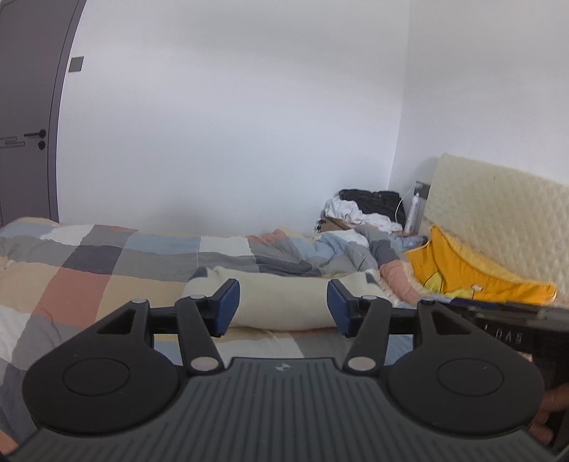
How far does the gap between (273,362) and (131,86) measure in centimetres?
156.7

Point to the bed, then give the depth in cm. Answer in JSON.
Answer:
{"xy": [82, 284], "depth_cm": 55.2}

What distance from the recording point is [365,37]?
136.1cm

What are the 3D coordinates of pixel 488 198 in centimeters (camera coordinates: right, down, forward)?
(81.5, -11.6, 87.1)

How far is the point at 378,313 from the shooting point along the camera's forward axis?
0.091m

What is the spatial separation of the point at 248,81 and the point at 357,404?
1521mm

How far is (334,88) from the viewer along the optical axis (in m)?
1.432

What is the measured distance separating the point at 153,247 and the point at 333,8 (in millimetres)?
1664

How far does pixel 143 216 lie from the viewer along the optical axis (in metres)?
1.368

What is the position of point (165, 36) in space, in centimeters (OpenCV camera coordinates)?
(-67.2, -103.7, 106.9)

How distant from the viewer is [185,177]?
137.4 centimetres

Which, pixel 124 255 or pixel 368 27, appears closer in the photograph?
pixel 124 255

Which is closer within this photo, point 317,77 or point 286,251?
point 286,251

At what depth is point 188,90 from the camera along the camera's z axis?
1.226 metres

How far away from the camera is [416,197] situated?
1309 millimetres

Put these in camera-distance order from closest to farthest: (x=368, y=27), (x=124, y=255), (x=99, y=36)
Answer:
(x=124, y=255) < (x=99, y=36) < (x=368, y=27)

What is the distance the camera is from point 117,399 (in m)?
0.042

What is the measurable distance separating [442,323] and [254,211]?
147.9 centimetres
